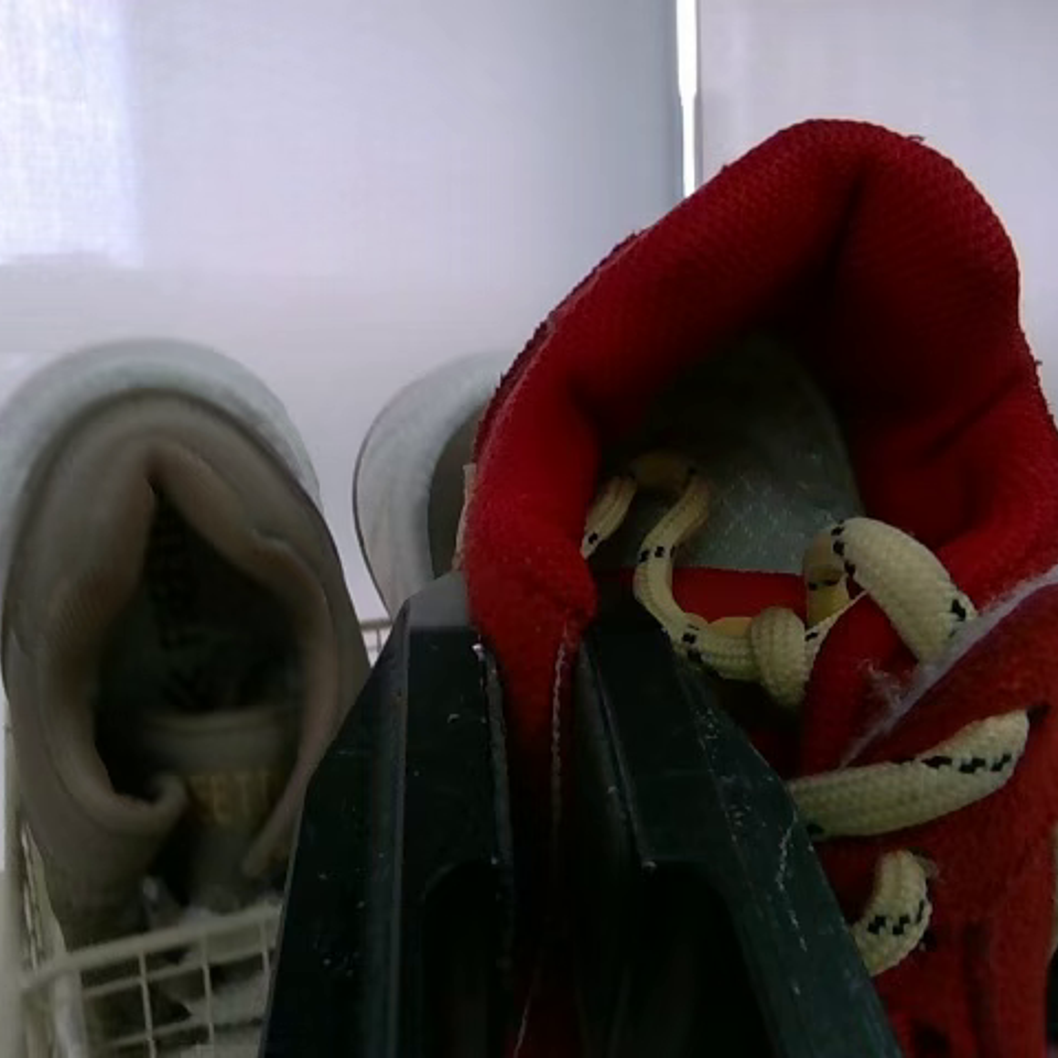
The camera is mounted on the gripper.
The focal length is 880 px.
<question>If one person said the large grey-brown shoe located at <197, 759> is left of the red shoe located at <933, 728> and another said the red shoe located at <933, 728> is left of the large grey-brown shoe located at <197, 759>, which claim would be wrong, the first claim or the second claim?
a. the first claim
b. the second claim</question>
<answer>b. the second claim</answer>
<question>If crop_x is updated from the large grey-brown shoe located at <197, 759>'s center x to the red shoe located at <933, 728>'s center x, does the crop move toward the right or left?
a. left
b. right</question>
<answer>b. right</answer>
